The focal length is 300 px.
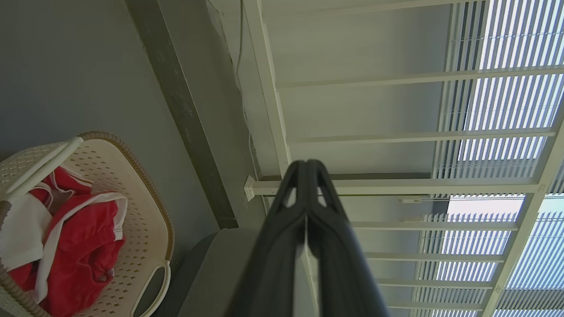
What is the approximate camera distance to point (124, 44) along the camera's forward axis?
2.164 ft

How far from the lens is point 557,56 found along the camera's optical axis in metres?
0.782

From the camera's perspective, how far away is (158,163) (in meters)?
0.762

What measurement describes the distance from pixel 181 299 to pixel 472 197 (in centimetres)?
102.8

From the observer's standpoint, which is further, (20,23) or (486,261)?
(486,261)

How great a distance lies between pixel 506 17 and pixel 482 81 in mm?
180

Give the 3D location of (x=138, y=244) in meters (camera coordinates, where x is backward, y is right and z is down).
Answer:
(-0.557, -0.267, 0.161)

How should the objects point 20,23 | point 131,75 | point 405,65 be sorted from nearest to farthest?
point 20,23 → point 131,75 → point 405,65

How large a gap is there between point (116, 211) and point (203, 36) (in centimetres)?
57.6

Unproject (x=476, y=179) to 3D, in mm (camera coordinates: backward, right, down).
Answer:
(-994, 682, 73)

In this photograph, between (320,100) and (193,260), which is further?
(320,100)

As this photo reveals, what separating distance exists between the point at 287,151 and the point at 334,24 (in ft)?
1.461

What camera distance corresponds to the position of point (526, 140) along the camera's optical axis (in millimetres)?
906

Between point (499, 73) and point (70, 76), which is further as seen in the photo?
point (499, 73)

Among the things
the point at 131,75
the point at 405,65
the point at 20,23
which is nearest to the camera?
the point at 20,23

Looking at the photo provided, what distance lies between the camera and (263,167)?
51.09 inches

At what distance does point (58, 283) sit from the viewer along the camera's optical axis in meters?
0.437

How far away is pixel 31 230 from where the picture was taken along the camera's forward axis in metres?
0.406

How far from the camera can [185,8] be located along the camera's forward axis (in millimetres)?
766

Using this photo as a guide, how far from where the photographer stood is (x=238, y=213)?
1.069m

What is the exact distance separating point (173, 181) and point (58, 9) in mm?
457

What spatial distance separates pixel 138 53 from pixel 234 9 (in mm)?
387

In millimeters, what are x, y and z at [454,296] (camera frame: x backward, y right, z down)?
(-1313, 797, 638)
